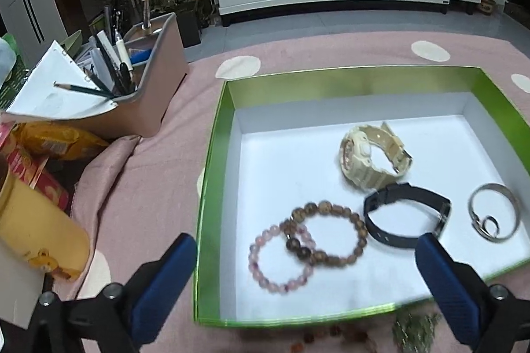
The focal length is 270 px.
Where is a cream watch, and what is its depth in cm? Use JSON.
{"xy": [357, 165], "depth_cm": 22.1}
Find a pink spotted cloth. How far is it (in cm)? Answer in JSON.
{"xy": [137, 193], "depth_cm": 24.9}
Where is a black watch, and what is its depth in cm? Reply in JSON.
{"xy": [399, 191], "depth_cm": 22.0}
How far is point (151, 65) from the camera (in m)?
0.284
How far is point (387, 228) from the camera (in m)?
0.214
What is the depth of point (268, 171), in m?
0.259
